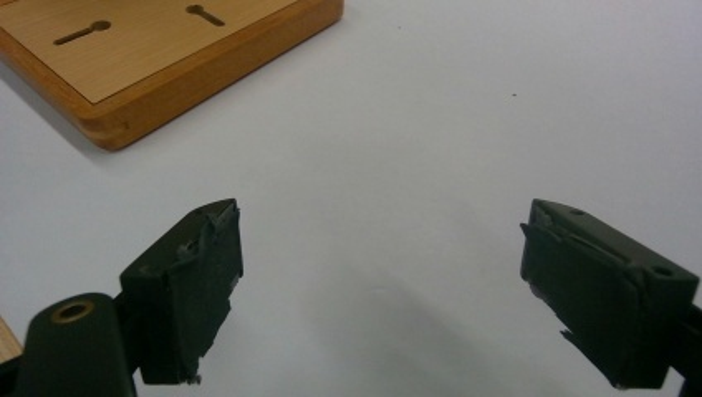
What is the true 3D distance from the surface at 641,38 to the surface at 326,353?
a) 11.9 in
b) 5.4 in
a
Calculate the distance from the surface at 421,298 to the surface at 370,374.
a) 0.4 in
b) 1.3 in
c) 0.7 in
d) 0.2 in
b
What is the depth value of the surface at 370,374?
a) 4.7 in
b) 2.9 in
a
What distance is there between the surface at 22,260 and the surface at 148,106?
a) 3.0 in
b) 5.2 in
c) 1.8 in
a
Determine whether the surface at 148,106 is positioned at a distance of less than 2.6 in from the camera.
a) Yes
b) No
b
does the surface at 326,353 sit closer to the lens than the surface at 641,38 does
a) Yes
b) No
a
